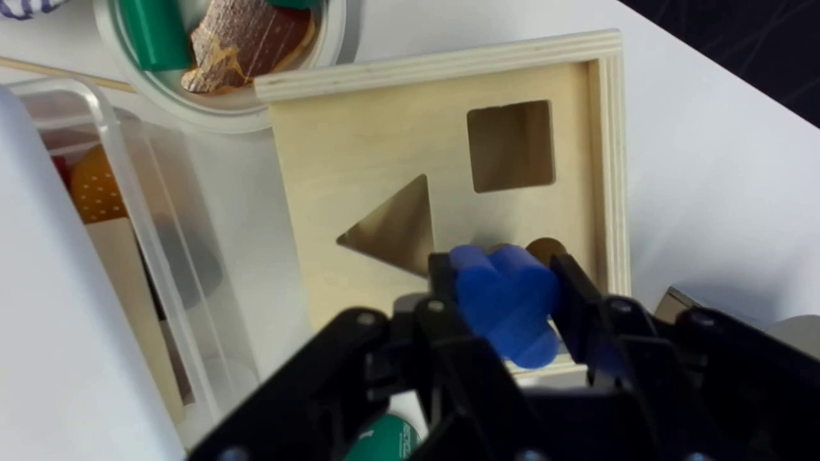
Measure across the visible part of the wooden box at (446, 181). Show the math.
Real span: about 13.8 cm
Edges: (287, 199), (624, 161)
Apparent span = sqrt((624 - 287)^2 + (199 - 161)^2) = 339 px
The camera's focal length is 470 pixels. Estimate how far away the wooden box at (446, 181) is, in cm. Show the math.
Distance from the camera = focal length * real span / apparent span = 470 * 13.8 / 339 = 19.1 cm
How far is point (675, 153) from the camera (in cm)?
32.6
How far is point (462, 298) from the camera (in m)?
0.158
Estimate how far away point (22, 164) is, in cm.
19.4
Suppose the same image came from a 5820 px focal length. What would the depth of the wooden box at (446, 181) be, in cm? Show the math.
Distance from the camera = focal length * real span / apparent span = 5820 * 13.8 / 339 = 236.9 cm
